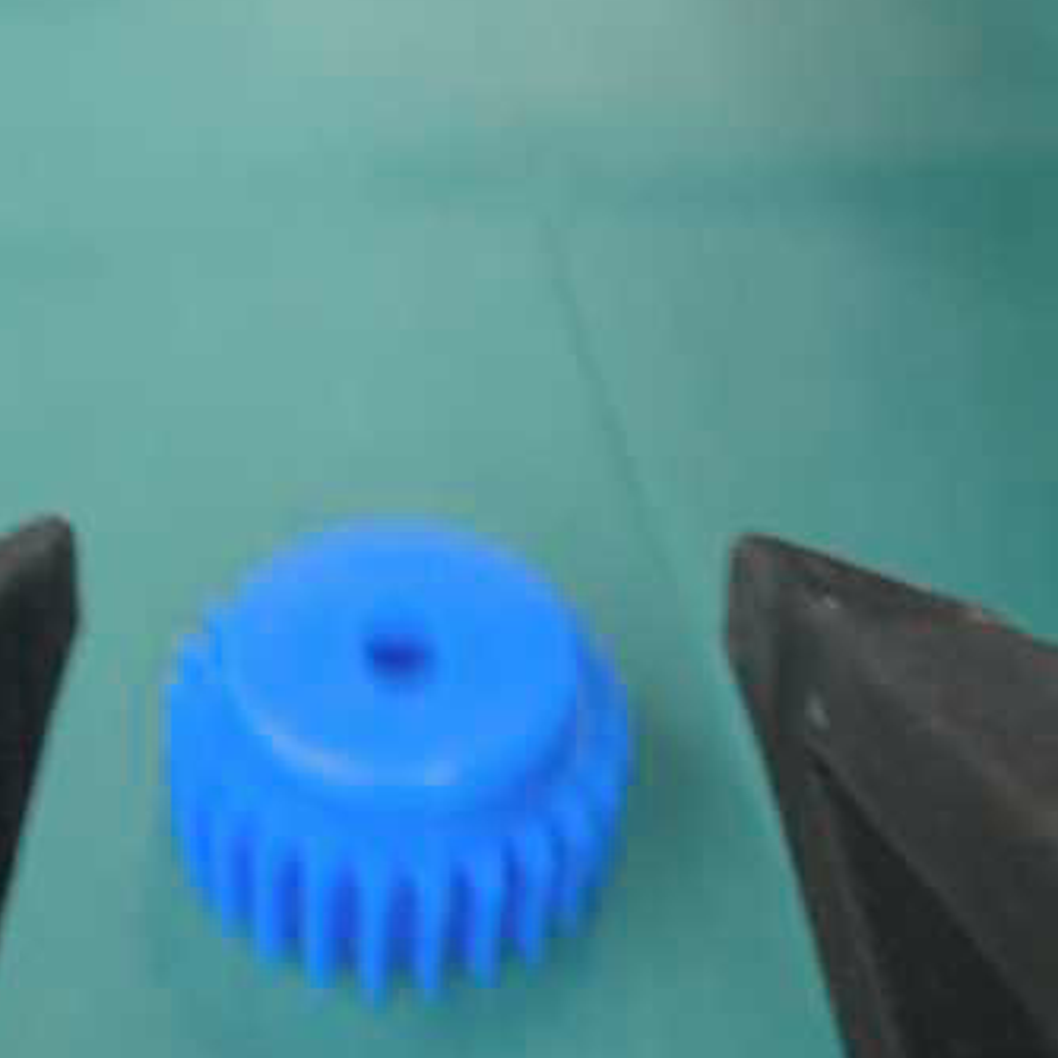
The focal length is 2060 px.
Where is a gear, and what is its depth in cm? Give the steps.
Position in the image: (397, 752)
Endpoints: (163, 760), (631, 760)
Span in pixels = 631 − 163 = 468 px
True span ≈ 7.9 cm
Depth = focal length × true span ÷ span in pixels = 2060 × 7.9 ÷ 468 = 34.8 cm
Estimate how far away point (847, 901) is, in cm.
14.0
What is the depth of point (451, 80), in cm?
54.8
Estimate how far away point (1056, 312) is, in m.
0.484
